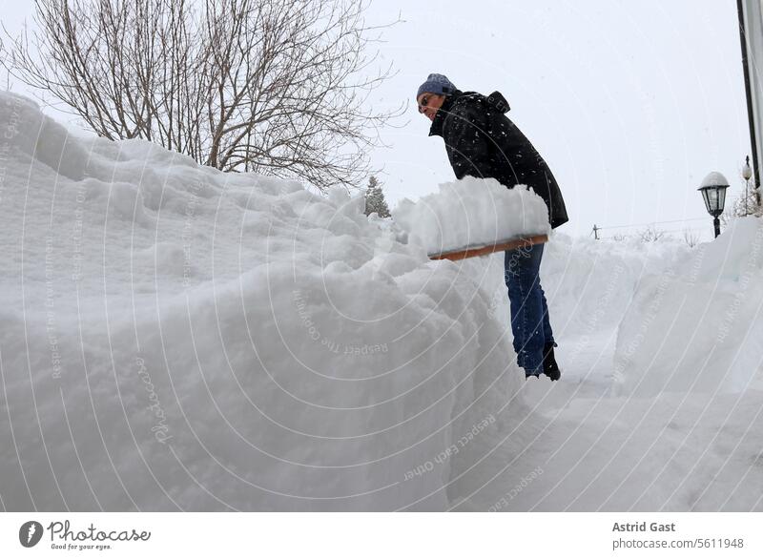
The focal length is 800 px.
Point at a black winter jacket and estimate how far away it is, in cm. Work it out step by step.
Pixel: (494, 147)
Edges: (443, 103), (567, 217)
Size in pixels = √((567 - 443)² + (217 - 103)²) = 168 px
Real size ≈ 89.4 cm
Depth = focal length · real size / size in pixels = 800 · 89.4 / 168 = 425.7 cm
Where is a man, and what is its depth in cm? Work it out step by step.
Pixel: (510, 168)
Edges: (444, 76), (556, 380)
Size in pixels = √((556 - 444)² + (380 - 76)²) = 324 px
Real size ≈ 171.0 cm
Depth = focal length · real size / size in pixels = 800 · 171.0 / 324 = 422.2 cm
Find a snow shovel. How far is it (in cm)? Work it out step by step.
Pixel: (488, 248)
Edges: (430, 258), (547, 237)
Size in pixels = √((547 - 430)² + (258 - 237)²) = 119 px
Real size ≈ 51.9 cm
Depth = focal length · real size / size in pixels = 800 · 51.9 / 119 = 348.9 cm
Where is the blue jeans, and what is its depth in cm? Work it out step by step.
Pixel: (527, 306)
Edges: (522, 246), (534, 374)
Size in pixels = √((534 - 522)² + (374 - 246)²) = 129 px
Real size ≈ 68.1 cm
Depth = focal length · real size / size in pixels = 800 · 68.1 / 129 = 422.3 cm
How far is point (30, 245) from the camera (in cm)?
237.4
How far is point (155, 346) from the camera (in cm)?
212.7
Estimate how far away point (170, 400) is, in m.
2.09
